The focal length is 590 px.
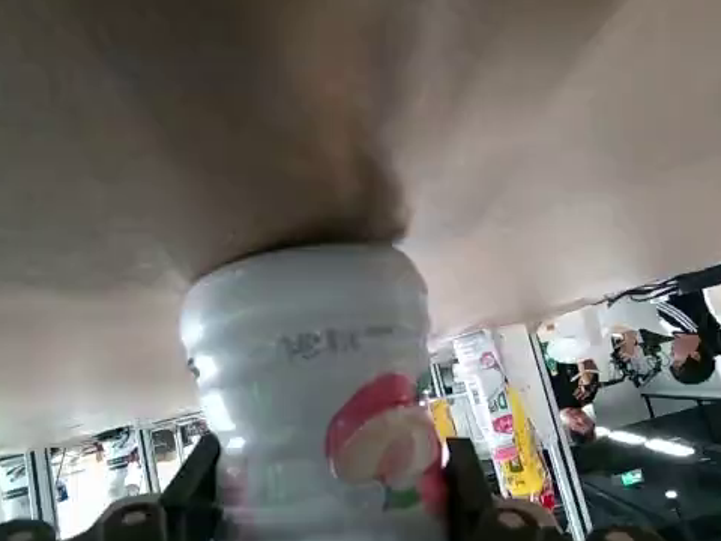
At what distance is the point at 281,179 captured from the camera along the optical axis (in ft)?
0.30

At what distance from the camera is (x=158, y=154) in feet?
0.24

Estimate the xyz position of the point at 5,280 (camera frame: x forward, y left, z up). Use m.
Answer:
(0.107, 0.065, -0.002)

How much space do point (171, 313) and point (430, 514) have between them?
98mm

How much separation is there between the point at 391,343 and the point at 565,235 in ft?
0.38

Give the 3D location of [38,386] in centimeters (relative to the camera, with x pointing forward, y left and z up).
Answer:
(26.7, 14.7, -5.3)

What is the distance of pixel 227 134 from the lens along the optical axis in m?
0.07

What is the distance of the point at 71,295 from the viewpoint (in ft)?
0.42

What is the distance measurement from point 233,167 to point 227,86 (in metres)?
0.02

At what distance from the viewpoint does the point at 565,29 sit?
0.07 meters

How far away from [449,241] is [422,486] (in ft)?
0.24

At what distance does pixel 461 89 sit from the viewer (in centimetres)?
7.6

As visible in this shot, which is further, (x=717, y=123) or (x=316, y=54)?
(x=717, y=123)

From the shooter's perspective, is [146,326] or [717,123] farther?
[146,326]

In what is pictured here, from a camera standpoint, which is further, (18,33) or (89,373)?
(89,373)

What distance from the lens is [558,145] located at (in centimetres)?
10.7

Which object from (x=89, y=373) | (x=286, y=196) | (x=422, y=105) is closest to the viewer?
(x=422, y=105)

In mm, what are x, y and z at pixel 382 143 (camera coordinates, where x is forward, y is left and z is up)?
(87, -3, 19)

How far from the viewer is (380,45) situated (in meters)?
0.06

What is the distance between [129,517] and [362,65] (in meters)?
0.09

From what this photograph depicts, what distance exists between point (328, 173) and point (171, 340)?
0.15 metres

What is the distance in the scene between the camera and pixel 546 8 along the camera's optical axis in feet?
0.20

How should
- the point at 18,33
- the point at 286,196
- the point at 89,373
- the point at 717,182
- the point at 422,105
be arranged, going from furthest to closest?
the point at 89,373, the point at 717,182, the point at 286,196, the point at 422,105, the point at 18,33
